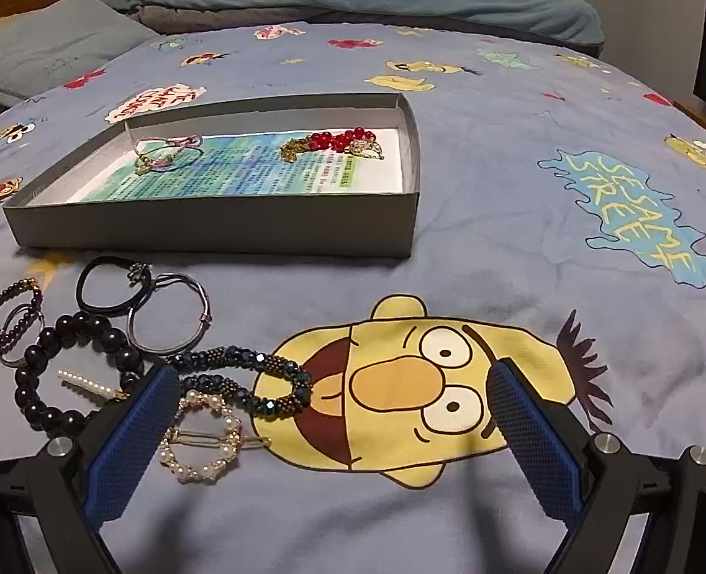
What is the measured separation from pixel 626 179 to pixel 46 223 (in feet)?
1.516

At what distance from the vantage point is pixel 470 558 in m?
0.104

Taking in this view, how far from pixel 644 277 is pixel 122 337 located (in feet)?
0.984

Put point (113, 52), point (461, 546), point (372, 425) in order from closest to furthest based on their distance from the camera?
point (461, 546), point (372, 425), point (113, 52)

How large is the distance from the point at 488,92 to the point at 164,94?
1.579 ft

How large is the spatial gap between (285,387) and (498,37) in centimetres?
124.0

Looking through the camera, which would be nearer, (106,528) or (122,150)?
(106,528)

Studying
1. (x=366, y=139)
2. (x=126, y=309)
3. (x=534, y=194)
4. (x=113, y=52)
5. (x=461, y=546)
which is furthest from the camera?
(x=113, y=52)

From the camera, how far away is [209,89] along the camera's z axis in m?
0.491

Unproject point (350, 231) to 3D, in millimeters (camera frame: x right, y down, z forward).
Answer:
(-1, -26, 180)

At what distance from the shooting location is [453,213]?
0.223m

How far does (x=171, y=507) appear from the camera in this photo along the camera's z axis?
0.120 m

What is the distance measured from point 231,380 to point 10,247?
245 millimetres

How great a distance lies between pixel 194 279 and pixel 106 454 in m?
0.137

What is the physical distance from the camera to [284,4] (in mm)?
982

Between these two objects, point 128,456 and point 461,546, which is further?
point 461,546

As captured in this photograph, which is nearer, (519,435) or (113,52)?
(519,435)

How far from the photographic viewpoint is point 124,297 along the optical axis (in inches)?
7.28

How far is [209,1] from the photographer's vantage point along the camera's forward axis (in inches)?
38.88

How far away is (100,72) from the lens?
0.661 m

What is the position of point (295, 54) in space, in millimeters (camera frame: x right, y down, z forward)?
(-109, -459, 651)

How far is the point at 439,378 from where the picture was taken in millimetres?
152

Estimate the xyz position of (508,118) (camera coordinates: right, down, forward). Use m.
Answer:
(0.175, -0.182, 0.368)
